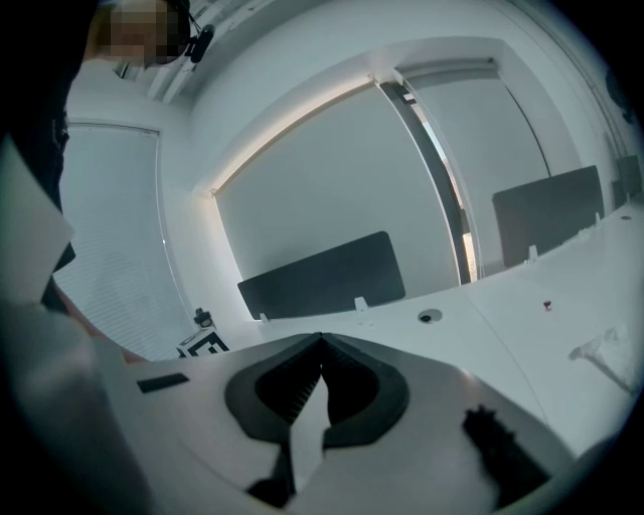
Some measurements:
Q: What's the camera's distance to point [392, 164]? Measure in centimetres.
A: Roughly 56.0 cm
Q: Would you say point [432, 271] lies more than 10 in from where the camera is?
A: Yes
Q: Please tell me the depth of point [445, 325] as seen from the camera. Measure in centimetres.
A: Roughly 28.9 cm
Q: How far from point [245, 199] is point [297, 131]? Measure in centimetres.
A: Roughly 53.7 cm
